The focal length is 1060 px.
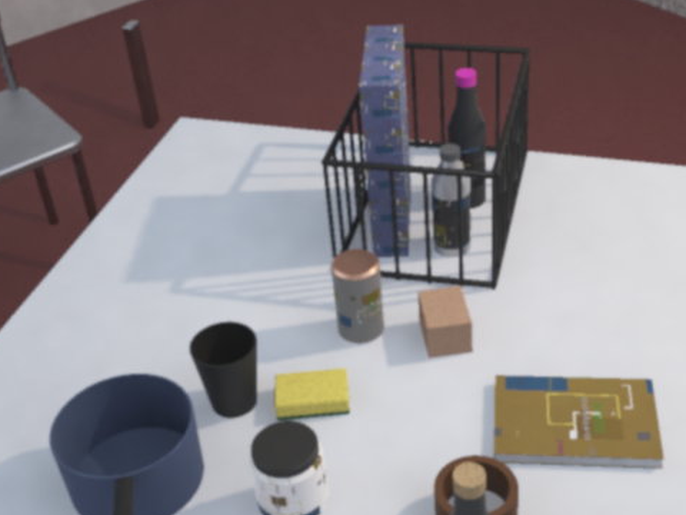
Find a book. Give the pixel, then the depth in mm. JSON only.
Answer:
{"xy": [576, 421], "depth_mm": 1315}

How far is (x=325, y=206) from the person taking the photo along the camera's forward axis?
69.40 inches

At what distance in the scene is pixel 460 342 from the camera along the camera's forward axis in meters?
1.439

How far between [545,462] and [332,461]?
10.25 inches

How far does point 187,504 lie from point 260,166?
2.460ft

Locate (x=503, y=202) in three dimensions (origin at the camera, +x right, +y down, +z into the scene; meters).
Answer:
(0.238, -0.081, 1.570)

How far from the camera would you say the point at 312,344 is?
1495mm

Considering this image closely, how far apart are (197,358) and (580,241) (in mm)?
630

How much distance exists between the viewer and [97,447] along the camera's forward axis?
4.483 feet

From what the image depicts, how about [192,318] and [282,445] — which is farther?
[192,318]

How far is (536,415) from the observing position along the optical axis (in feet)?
4.357

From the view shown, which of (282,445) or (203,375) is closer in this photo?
(282,445)

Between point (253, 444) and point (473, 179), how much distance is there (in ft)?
2.165

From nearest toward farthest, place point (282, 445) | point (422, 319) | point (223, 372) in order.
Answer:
point (282, 445)
point (223, 372)
point (422, 319)

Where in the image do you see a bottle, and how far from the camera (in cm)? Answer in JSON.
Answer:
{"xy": [469, 133], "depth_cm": 163.9}

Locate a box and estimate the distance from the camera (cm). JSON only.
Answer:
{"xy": [445, 322], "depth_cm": 142.4}

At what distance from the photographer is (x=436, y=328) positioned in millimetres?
1419

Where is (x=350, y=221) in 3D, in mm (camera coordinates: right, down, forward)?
(12, -57, 1666)

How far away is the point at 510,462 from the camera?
129.1 centimetres

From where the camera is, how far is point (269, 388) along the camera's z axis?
1431mm
